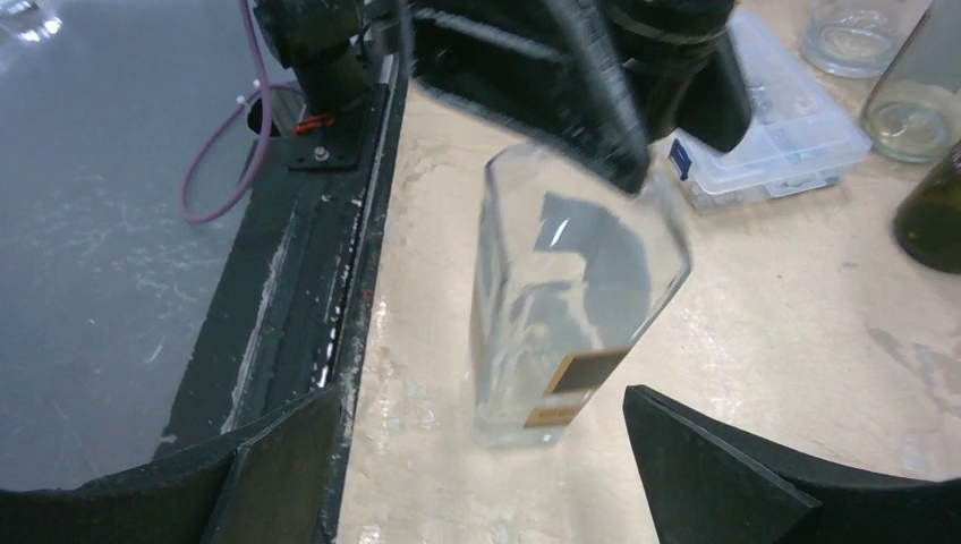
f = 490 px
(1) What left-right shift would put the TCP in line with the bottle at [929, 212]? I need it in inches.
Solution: 12.5 inches right.
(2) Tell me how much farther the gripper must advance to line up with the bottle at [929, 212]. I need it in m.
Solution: Approx. 0.198 metres.
